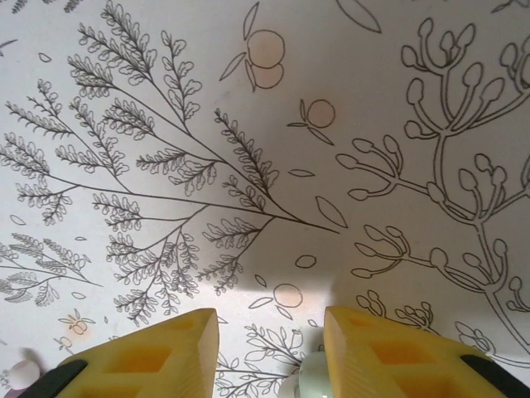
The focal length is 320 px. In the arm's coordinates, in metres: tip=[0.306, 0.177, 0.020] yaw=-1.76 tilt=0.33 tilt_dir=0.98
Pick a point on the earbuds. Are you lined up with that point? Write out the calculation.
Earbuds: pixel (311, 380)
Where the gripper would land: (279, 304)
Offset right in the image ≈ 0.012 m
Offset up in the image ≈ -0.022 m
Image right, in the arm's axes = (cos(yaw), sin(yaw)) = (cos(-1.76), sin(-1.76)) = (-0.188, -0.982)
Image up, in the arm's axes = (-sin(yaw), cos(yaw)) = (0.982, -0.188)
Move = offset right * image right + offset up * image up = 0.012 * (-0.188, -0.982) + (-0.022) * (0.982, -0.188) = (-0.024, -0.008) m
Goal = tip + move = (0.306, 0.177) + (-0.024, -0.008) = (0.282, 0.169) m
Length of the move = sqrt((-0.024)^2 + (-0.008)^2) = 0.025 m
Lined up (within 0.02 m)? 0.025 >= 0.02, so no
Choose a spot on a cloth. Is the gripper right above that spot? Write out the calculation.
Cloth: pixel (248, 124)
Where the gripper would land: (279, 304)
Offset right in the image ≈ -0.007 m
Offset up in the image ≈ 0.055 m
Image right, in the arm's axes = (cos(yaw), sin(yaw)) = (cos(-1.76), sin(-1.76)) = (-0.188, -0.982)
Image up, in the arm's axes = (-sin(yaw), cos(yaw)) = (0.982, -0.188)
Move = offset right * image right + offset up * image up = -0.007 * (-0.188, -0.982) + 0.055 * (0.982, -0.188) = (0.055, -0.003) m
Goal = tip + move = (0.306, 0.177) + (0.055, -0.003) = (0.361, 0.174) m
Length of the move = sqrt(0.055^2 + (-0.003)^2) = 0.055 m
Lined up (within 0.02 m)? 0.055 >= 0.02, so no
